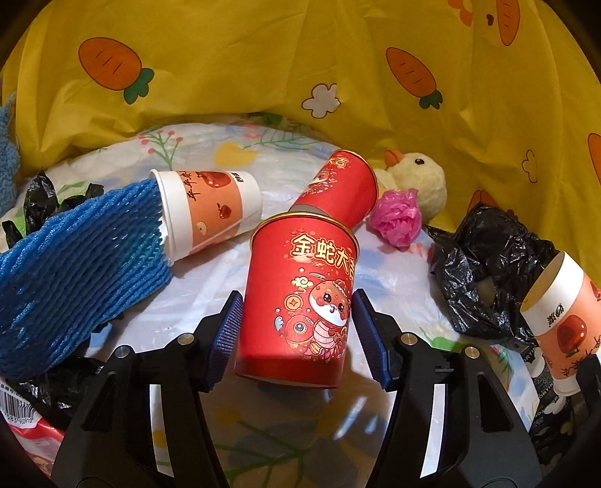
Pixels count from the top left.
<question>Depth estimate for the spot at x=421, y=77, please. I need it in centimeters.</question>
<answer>33.3 cm.</answer>
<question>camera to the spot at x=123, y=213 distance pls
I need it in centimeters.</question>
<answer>9.4 cm.</answer>
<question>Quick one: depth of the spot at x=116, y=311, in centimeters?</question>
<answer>9.9 cm.</answer>
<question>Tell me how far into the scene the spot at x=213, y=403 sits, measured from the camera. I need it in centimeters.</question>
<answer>9.7 cm.</answer>
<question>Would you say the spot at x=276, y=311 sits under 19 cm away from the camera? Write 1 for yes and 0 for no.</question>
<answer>1</answer>
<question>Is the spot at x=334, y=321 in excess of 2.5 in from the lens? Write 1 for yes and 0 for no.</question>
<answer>1</answer>
